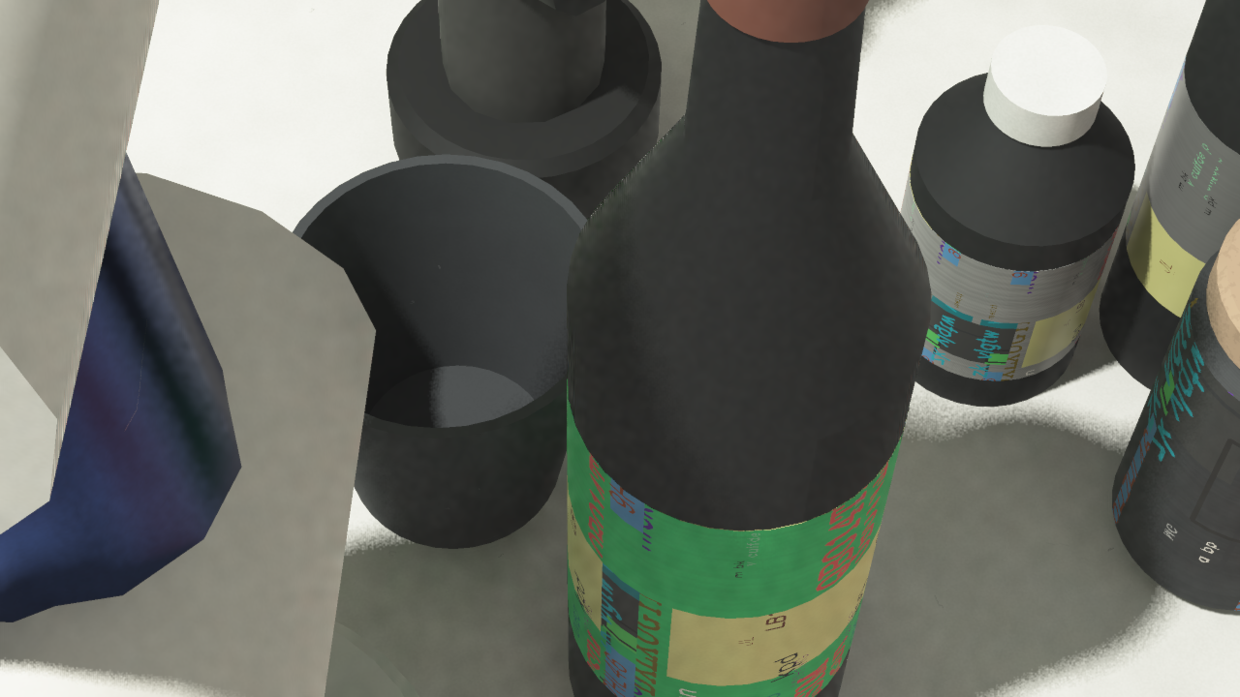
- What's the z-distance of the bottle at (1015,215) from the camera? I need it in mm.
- About 608 millimeters.
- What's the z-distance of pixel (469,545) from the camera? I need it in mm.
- About 653 millimeters.
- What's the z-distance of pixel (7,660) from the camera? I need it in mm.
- About 379 millimeters.
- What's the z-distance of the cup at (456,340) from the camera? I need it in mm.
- About 673 millimeters.
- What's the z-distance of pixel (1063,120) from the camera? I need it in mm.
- About 590 millimeters.
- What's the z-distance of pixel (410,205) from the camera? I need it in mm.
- About 629 millimeters.
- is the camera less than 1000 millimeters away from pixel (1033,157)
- Yes.
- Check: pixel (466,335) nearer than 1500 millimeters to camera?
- Yes.
